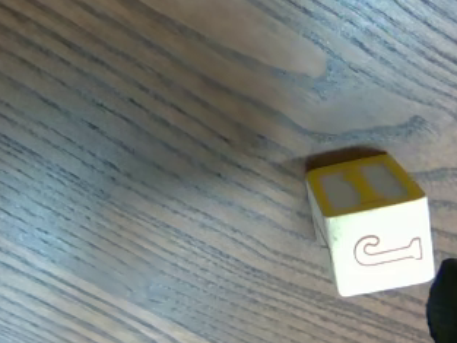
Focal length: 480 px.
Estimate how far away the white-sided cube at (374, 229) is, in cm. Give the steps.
Real span ≈ 4.1 cm
Edge pixels: (359, 159), (387, 287)
Apparent span = √((387 - 359)² + (287 - 159)²) = 131 px
Distance from the camera = focal length · real span / apparent span = 480 · 4.1 / 131 = 15.0 cm
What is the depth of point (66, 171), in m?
0.171
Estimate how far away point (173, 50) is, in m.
0.154
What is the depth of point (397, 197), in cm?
13.9
